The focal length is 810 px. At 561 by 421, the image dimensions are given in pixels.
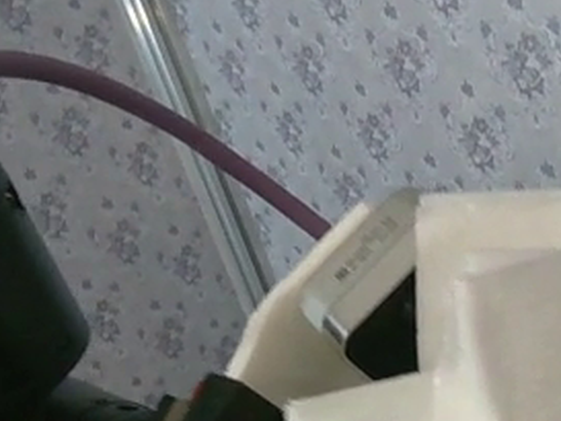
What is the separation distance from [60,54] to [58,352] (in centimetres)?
65.4

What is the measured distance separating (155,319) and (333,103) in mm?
341

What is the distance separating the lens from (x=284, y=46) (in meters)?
0.75

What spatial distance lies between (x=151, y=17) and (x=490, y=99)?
1.312 ft

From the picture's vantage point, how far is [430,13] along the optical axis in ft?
1.98

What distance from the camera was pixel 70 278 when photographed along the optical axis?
2.787 ft

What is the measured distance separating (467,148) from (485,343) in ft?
1.85

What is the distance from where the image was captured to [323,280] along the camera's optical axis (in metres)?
0.19

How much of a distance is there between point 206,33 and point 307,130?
14.8 centimetres

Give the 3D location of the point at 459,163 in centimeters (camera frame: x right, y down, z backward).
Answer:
(14.9, -3.9, -65.7)

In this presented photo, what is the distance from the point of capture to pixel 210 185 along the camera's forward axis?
0.92 metres

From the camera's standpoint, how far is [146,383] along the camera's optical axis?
920 mm

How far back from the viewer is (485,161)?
635 millimetres

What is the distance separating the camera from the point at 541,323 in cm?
9.8

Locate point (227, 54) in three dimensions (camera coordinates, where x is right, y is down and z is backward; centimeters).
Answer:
(-5.2, -15.6, -82.1)

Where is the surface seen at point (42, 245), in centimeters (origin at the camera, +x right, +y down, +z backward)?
(-6.2, 0.9, -21.7)

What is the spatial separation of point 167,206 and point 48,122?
0.527 ft

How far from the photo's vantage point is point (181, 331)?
94.0 centimetres
